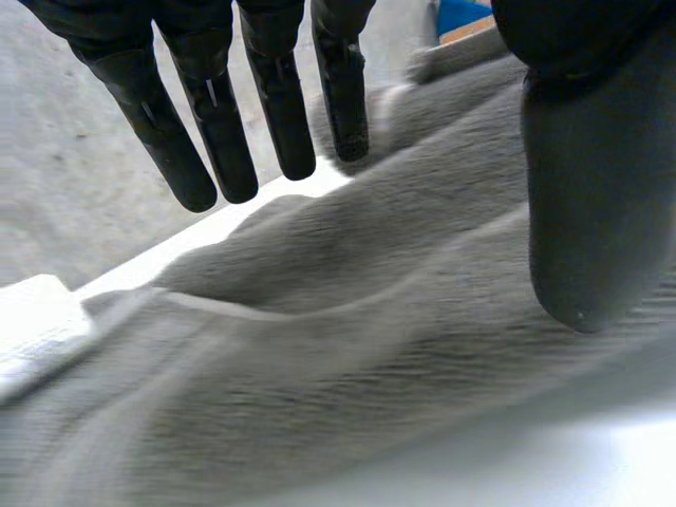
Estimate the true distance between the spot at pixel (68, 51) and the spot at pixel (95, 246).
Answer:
248 mm
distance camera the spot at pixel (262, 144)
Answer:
752 mm
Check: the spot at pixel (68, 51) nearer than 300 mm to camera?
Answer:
no
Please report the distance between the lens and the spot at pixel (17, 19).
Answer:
481 mm
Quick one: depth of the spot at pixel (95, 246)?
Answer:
537 mm
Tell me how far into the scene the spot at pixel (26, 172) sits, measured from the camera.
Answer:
483 mm
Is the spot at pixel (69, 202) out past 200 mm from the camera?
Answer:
yes
